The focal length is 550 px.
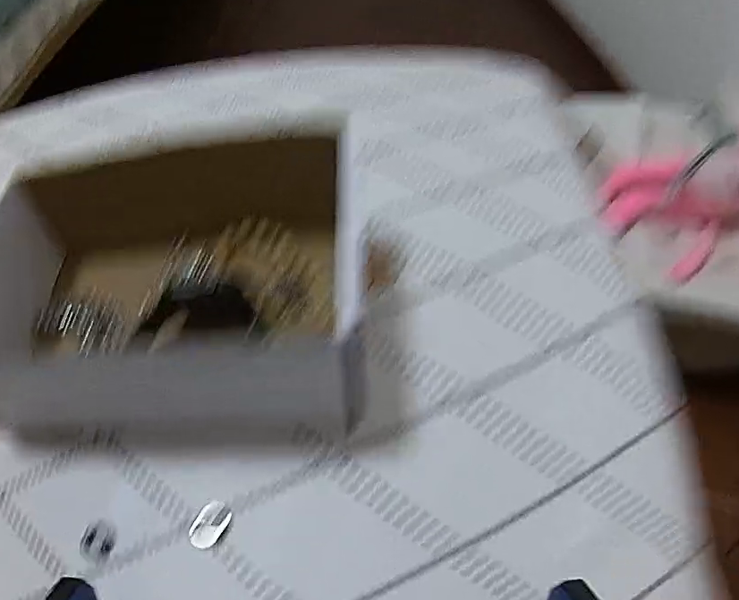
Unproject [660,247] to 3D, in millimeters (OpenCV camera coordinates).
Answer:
(378, -87, 652)

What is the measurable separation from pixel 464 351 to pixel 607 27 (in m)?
1.301

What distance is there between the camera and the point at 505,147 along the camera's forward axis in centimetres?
35.2

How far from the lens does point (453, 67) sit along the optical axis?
422 mm

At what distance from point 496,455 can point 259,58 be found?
1.366m

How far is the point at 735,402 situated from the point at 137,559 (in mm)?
859

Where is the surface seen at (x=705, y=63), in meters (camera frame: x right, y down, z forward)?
(0.606, -0.469, 0.807)

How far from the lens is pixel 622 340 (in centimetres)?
25.9

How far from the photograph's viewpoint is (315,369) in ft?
0.623

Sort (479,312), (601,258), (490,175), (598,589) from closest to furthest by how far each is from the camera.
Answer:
(598,589)
(479,312)
(601,258)
(490,175)

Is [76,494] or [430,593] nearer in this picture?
[430,593]

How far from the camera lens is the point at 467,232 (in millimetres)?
302

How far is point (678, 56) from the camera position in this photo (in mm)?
893

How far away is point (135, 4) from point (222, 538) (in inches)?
83.48

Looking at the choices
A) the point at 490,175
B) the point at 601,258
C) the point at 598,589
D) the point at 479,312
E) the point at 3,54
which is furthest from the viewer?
the point at 3,54

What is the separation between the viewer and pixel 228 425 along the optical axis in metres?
0.225

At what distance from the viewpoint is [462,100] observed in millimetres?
388

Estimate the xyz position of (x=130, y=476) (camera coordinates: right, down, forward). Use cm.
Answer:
(-10.6, 7.5, 21.8)

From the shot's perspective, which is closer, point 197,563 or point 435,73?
point 197,563

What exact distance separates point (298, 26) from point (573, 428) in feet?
5.022

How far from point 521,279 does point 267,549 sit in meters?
0.182

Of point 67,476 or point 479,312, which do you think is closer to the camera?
point 67,476

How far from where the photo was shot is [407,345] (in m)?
0.258
